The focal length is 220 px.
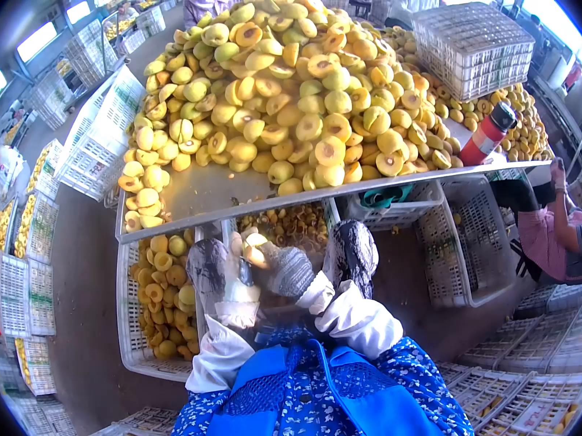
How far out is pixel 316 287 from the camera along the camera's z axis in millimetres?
334

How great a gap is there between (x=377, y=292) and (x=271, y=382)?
71.0cm

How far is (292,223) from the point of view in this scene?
0.760 metres

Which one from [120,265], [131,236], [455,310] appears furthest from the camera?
[455,310]

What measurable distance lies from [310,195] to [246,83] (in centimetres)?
30.8

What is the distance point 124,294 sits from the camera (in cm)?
58.8

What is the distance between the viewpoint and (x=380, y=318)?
32.3cm

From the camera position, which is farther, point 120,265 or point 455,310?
point 455,310

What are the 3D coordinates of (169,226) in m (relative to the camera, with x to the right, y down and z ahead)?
(-0.277, 0.017, 0.455)

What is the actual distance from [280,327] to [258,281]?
0.659ft

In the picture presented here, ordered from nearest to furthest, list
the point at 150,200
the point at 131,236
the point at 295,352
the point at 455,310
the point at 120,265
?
the point at 295,352 → the point at 131,236 → the point at 150,200 → the point at 120,265 → the point at 455,310

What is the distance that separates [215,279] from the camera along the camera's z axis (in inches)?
18.24

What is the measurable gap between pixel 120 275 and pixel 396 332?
2.692 ft

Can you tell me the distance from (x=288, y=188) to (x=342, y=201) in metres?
0.378

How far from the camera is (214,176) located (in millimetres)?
580

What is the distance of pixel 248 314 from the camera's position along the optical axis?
33.6 cm

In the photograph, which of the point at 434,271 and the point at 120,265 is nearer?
the point at 120,265

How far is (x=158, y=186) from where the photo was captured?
1.775ft

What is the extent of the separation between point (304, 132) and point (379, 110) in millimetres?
179

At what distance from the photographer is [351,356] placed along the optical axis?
27.3 centimetres

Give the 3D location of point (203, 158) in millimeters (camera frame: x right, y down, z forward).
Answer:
(-243, -165, 568)

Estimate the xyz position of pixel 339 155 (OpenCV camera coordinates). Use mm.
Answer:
(102, -134, 455)
